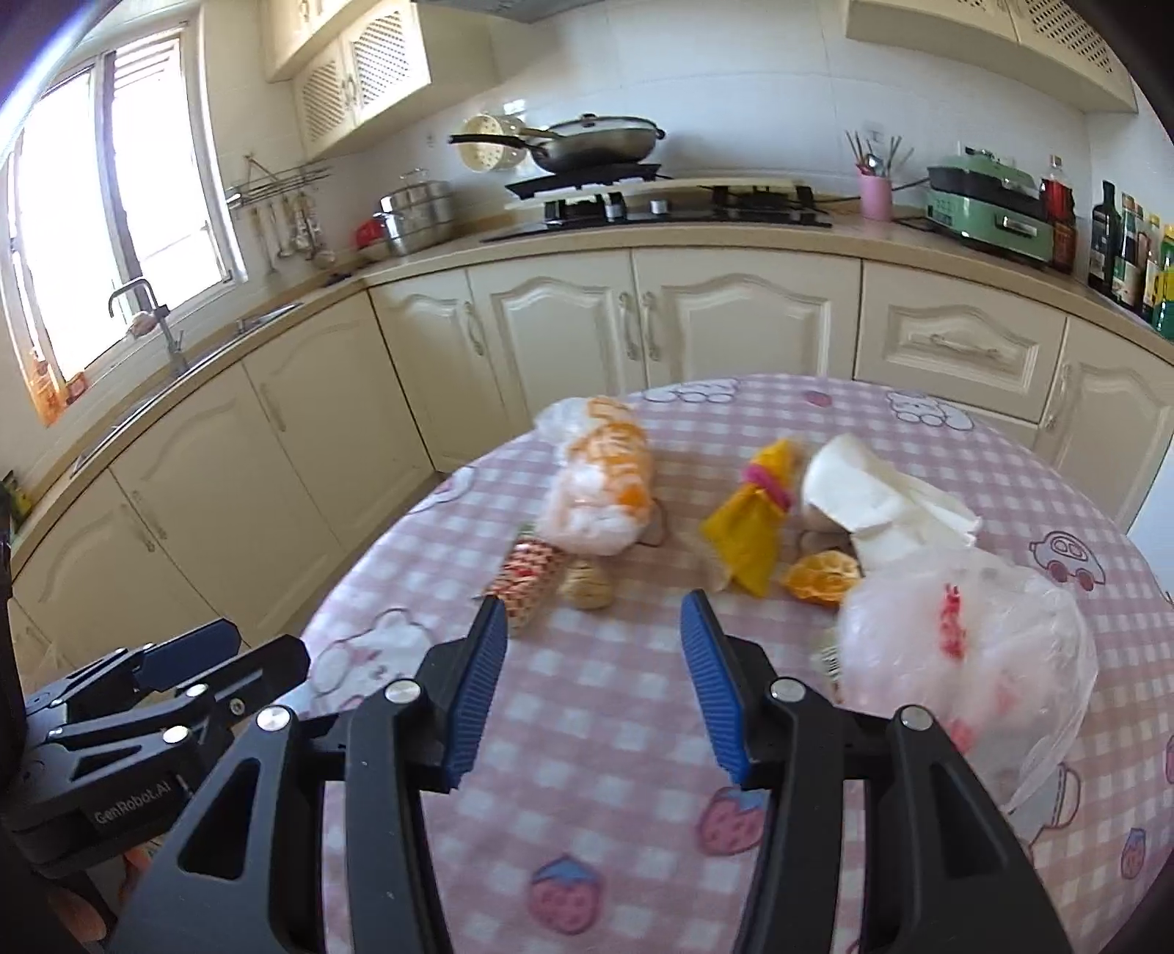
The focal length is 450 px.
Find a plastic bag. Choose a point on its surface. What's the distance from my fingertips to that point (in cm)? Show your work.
Where the fingertips would meet: pixel (595, 615), depth ≈ 12.9 cm
Plastic bag: pixel (596, 511), depth ≈ 20.7 cm
Ahead = object depth - fingertip depth = 20.7 - 12.9 = 7.8 cm
Right of the fingertips ≈ 0.1 cm
Down from the fingertips ≈ -2.7 cm
Straight-line distance = √(ahead² + right² + down²) = √(7.8² + 0.1² + (-2.7)²) = 8.3 cm
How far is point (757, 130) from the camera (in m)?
0.863
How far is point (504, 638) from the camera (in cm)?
11.5
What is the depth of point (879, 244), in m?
0.518
